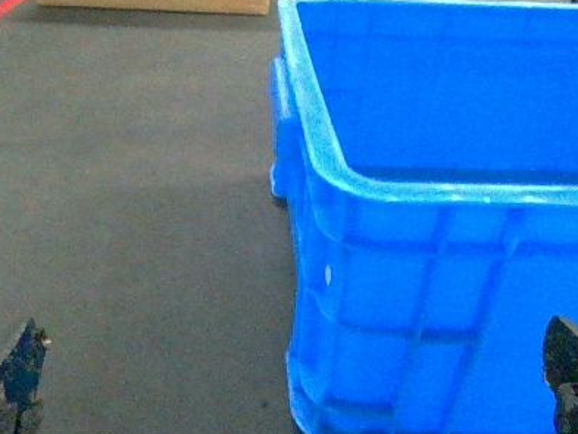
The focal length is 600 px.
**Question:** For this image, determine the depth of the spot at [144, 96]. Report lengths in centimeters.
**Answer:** 77.8 centimeters

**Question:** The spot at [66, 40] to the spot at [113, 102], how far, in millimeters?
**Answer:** 300 millimeters

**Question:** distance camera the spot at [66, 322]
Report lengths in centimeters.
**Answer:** 40.0 centimeters

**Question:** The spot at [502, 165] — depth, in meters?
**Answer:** 0.598 meters

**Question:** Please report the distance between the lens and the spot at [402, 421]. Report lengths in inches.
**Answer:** 12.6 inches

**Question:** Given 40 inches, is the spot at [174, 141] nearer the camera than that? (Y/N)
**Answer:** Y

